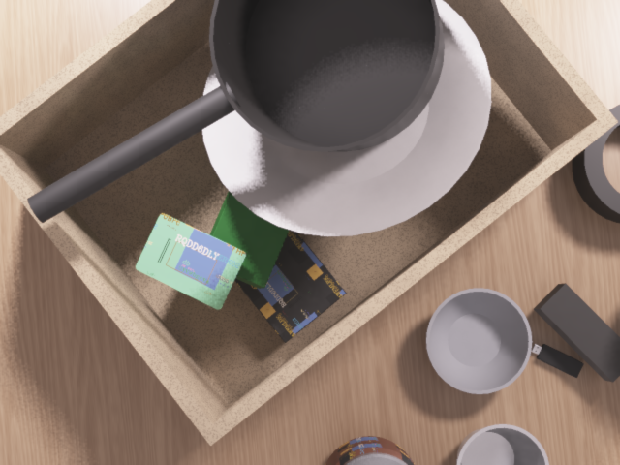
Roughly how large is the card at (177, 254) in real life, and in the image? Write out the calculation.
True span ≈ 8.5 cm
Edges: (147, 240), (233, 281)
Span in the image = √((233 - 147)² + (281 - 240)²) = 95 px
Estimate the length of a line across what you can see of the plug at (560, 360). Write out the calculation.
True span ≈ 4.7 cm
Edges: (533, 347), (579, 370)
Span in the image = √((579 - 533)² + (370 - 347)²) = 51 px
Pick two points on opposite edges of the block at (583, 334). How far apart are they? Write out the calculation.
True span ≈ 3.6 cm
Edges: (571, 347), (600, 318)
Span in the image = √((600 - 571)² + (347 - 318)²) = 41 px
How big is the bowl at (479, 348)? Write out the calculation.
True span ≈ 9.3 cm
Edges: (479, 288), (479, 393)
Span in the image = 393 - 288 = 105 px
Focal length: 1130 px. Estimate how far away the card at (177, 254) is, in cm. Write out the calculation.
Distance = focal length · true span / span in the image = 1130 · 8.5 / 95 = 101.1 cm
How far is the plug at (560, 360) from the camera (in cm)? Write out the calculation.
Distance = focal length · true span / span in the image = 1130 · 4.7 / 51 = 104.1 cm
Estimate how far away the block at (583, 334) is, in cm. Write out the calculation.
Distance = focal length · true span / span in the image = 1130 · 3.6 / 41 = 99.2 cm
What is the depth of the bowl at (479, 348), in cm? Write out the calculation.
Distance = focal length · true span / span in the image = 1130 · 9.3 / 105 = 100.1 cm
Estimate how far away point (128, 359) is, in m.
1.027
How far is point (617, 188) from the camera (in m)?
1.038
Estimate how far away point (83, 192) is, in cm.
83.5
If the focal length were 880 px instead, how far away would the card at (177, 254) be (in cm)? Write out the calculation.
Distance = focal length · true span / span in the image = 880 · 8.5 / 95 = 78.7 cm
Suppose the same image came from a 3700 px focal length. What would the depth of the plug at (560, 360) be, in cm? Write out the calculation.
Distance = focal length · true span / span in the image = 3700 · 4.7 / 51 = 341.0 cm
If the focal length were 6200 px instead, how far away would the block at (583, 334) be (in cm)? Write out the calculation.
Distance = focal length · true span / span in the image = 6200 · 3.6 / 41 = 544.4 cm
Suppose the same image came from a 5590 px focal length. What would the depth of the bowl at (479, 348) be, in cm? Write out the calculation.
Distance = focal length · true span / span in the image = 5590 · 9.3 / 105 = 495.1 cm
